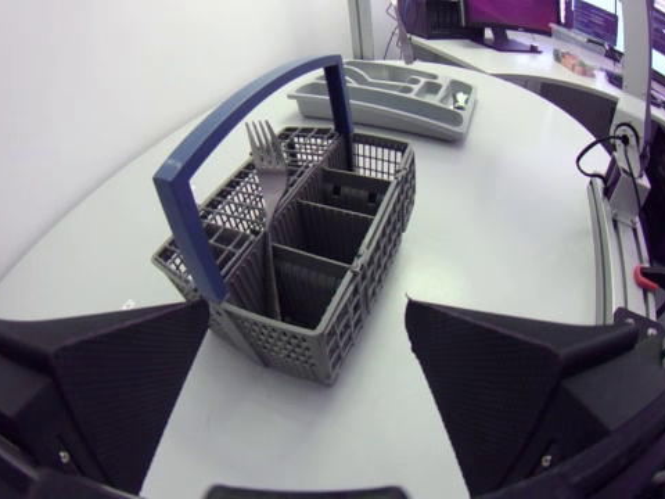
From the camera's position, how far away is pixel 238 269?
0.682 feet

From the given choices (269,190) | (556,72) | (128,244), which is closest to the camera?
(269,190)

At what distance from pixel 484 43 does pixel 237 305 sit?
148.3cm

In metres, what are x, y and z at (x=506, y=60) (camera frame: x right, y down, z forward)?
(0.695, -0.706, 0.917)

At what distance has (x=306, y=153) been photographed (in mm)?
297

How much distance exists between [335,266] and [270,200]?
68mm

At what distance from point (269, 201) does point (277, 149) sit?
4.0 centimetres

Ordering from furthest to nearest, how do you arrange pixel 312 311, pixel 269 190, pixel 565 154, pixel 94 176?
pixel 94 176
pixel 565 154
pixel 312 311
pixel 269 190

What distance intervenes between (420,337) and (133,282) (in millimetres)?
390

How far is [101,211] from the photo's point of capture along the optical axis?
0.48 metres

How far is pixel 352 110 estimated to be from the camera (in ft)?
1.78

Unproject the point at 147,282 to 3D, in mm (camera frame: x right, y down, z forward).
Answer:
(-237, 46, 354)

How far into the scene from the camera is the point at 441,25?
1.08 m

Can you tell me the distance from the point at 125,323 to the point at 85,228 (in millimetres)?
567

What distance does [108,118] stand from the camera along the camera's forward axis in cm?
51.4

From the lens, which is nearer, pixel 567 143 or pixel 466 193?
pixel 466 193

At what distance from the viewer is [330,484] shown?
0.657 feet

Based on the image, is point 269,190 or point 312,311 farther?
point 312,311

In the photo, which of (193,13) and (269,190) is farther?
(193,13)

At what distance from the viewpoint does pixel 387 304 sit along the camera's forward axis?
313 mm

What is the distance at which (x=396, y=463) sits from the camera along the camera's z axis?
0.681 ft

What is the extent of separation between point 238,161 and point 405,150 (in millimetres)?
338

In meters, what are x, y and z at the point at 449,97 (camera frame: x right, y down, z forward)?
(0.273, -0.337, 0.619)
